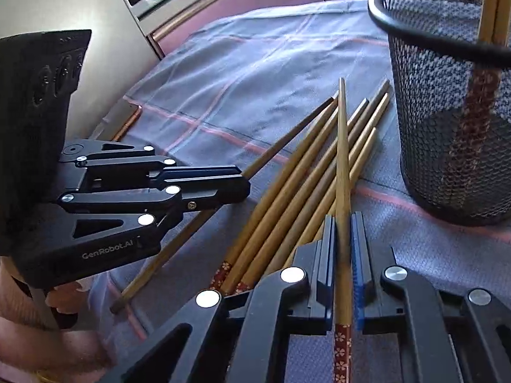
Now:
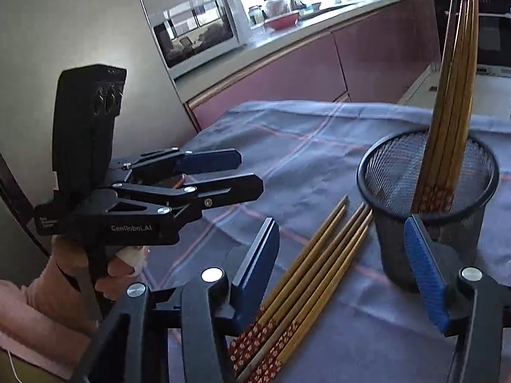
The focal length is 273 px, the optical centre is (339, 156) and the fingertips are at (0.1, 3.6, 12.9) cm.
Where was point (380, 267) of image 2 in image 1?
[402, 188]
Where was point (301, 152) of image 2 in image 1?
[277, 53]
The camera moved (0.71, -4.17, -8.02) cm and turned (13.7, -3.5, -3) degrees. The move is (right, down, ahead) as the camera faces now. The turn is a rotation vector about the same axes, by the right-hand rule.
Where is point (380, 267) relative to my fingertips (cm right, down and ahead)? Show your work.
Same point in image 1: (402, 188)
Lens distortion: small
With the camera's turn undone = (402, 188) rotated by (-13.7, 3.5, 3) degrees = (421, 263)
Disparity in x = 421 - 380 = 41 px
Pixels from centre = 421 - 339 = 82 px
Depth = (focal length × move right - pixels from centre × move ahead) / disparity = (273 × 0.71 - 82 × (-8.02)) / 41 = (193.83 - (-657.64)) / 41 = 851.47 / 41 = 20.8 cm
Right of the camera ≈ 3.4 cm
Down from the camera ≈ 9.2 cm
Offset = (right, down, depth) - fingertips = (3.4, 9.2, 20.8) - (0.1, 3.6, 12.9) = (3.3, 5.6, 7.9) cm
Would the fingertips close on that exact spot? no
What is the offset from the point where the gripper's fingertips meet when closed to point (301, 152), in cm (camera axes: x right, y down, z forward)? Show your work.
Same point in image 1: (277, 53)
Lens distortion: too large to triangulate
Depth by eye ≈ 38.8 cm
Right of the camera = (x - centre x) × depth / focal length = (301 - 339) × 38.8 / 273 = -5.4 cm
Down from the camera = (y - centre y) × depth / focal length = (152 - 156) × 38.8 / 273 = -0.6 cm
Offset = (right, down, depth) - fingertips = (-5.4, -0.6, 38.8) - (0.1, 3.6, 12.9) = (-5.5, -4.2, 25.9) cm
Would the fingertips close on that exact spot? no
